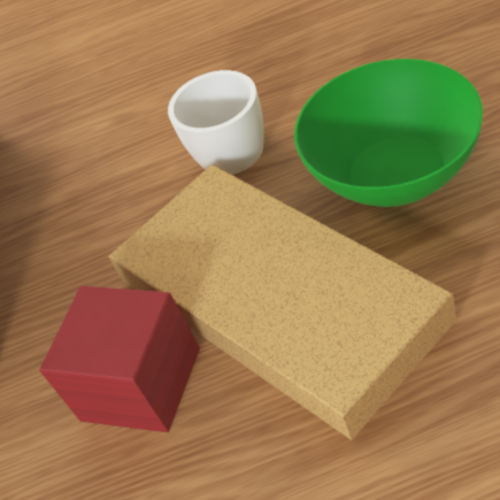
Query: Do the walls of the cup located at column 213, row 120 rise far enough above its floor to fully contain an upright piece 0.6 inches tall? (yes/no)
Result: Yes.
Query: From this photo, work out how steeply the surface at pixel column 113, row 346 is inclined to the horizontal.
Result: 0°.
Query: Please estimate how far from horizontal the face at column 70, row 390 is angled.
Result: 90°.
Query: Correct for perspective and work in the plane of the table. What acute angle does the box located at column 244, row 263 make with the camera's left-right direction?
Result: 45°.
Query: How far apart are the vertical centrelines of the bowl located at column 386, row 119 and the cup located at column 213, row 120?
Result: 4.1 inches.
